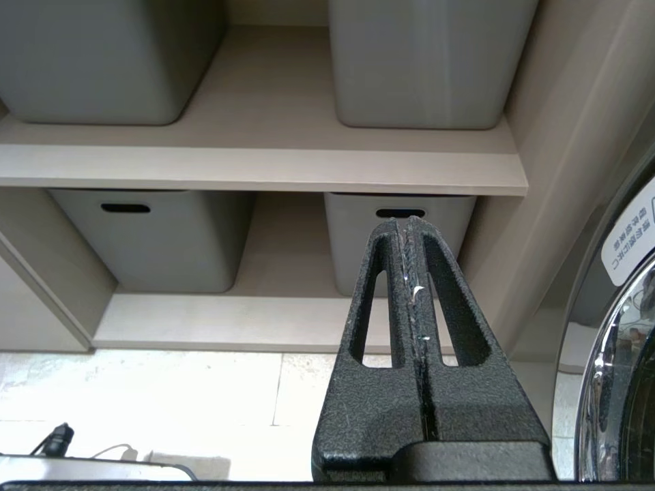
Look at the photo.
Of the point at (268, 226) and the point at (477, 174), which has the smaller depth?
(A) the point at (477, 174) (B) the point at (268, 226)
(A) the point at (477, 174)
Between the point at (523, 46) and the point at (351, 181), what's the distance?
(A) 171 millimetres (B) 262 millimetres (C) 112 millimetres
(B) 262 millimetres
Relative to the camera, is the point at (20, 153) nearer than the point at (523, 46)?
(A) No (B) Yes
(A) No
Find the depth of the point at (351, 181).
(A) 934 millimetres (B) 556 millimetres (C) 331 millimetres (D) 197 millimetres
(B) 556 millimetres
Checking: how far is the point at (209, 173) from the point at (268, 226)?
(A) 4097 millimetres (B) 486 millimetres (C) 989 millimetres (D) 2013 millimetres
(B) 486 millimetres
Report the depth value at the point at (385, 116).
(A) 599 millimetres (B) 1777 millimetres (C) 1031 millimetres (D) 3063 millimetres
(A) 599 millimetres
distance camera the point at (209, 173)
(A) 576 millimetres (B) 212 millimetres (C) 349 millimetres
(A) 576 millimetres
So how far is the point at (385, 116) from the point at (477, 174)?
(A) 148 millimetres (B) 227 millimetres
(A) 148 millimetres
